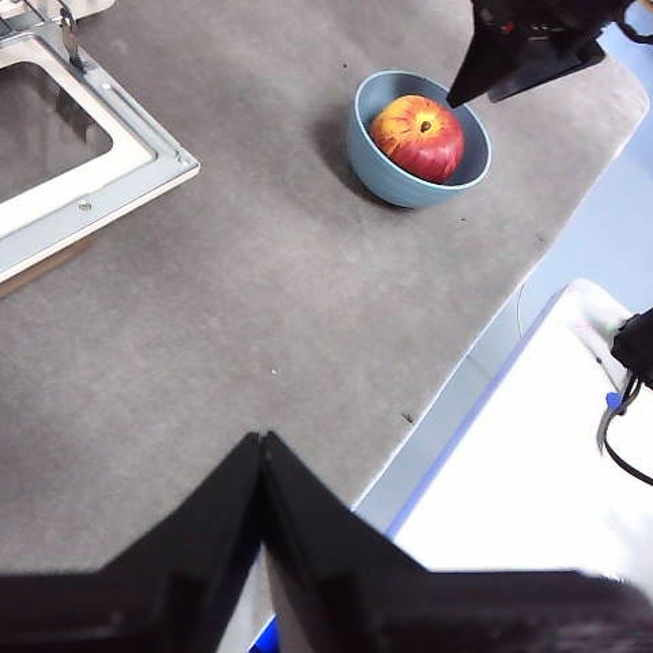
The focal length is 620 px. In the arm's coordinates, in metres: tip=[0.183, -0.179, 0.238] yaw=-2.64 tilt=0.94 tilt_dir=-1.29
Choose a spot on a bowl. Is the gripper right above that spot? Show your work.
Bowl: at (376, 162)
Spot straight below the gripper: (131, 616)
Gap right in the image ≈ 0.141 m
Gap up in the image ≈ 0.306 m
Image right, in the arm's axes = (cos(yaw), sin(yaw)) = (cos(-2.64), sin(-2.64)) = (-0.877, -0.481)
Image up, in the arm's axes = (-sin(yaw), cos(yaw)) = (0.481, -0.877)
Move = gap right · image right + gap up · image up = 0.141 · (-0.877, -0.481) + 0.306 · (0.481, -0.877) = (0.024, -0.336) m
New position = tip + move = (0.183, -0.179) + (0.024, -0.336) = (0.207, -0.515) m
Distance to move = √(0.024² + (-0.336)²) = 0.337 m
Lined up (within 0.02 m)? 0.337 ≥ 0.02, so no
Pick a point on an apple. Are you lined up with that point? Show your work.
Apple: at (416, 136)
Spot straight below the gripper: (131, 616)
Gap right in the image ≈ 0.170 m
Gap up in the image ≈ 0.327 m
Image right, in the arm's axes = (cos(yaw), sin(yaw)) = (cos(-2.64), sin(-2.64)) = (-0.877, -0.481)
Image up, in the arm's axes = (-sin(yaw), cos(yaw)) = (0.481, -0.877)
Move = gap right · image right + gap up · image up = 0.170 · (-0.877, -0.481) + 0.327 · (0.481, -0.877) = (0.008, -0.369) m
New position = tip + move = (0.183, -0.179) + (0.008, -0.369) = (0.191, -0.548) m
Distance to move = √(0.008² + (-0.369)²) = 0.369 m
Lined up (within 0.02 m)? 0.369 ≥ 0.02, so no
